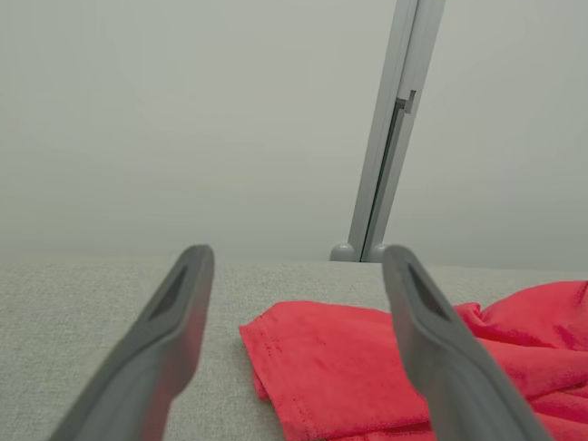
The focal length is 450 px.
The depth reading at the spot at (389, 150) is 711 millimetres.
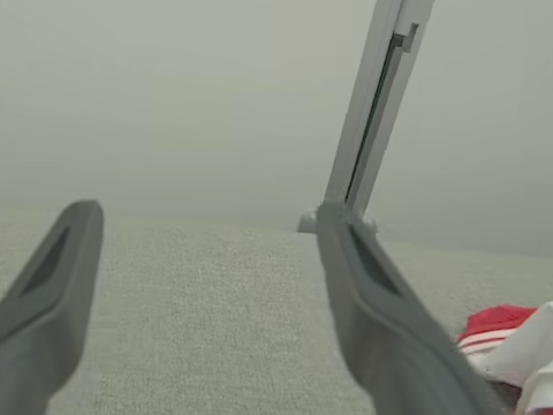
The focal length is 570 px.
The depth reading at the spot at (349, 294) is 85 millimetres.
